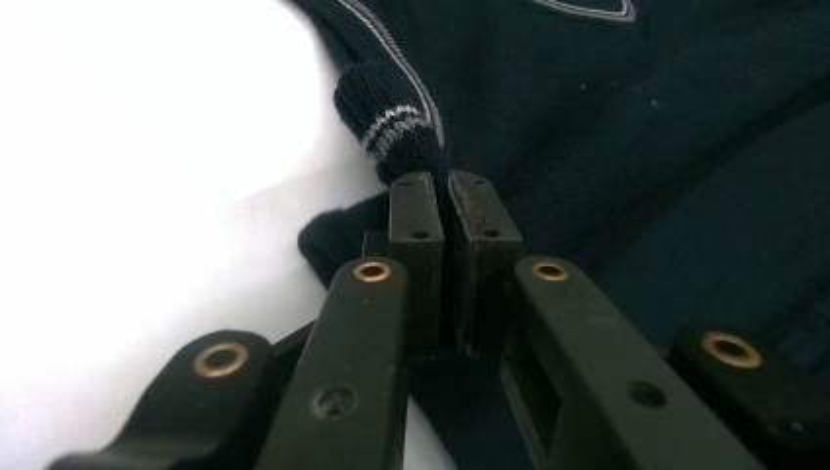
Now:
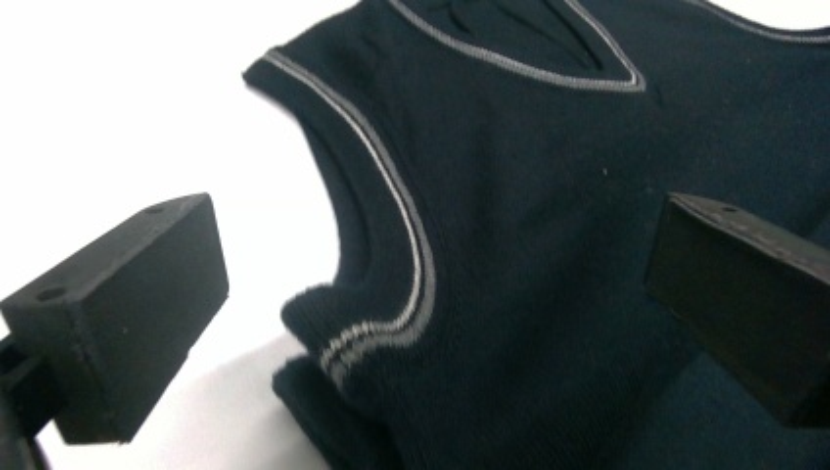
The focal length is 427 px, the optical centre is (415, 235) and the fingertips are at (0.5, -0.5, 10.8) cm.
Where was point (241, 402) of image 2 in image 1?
[272, 228]
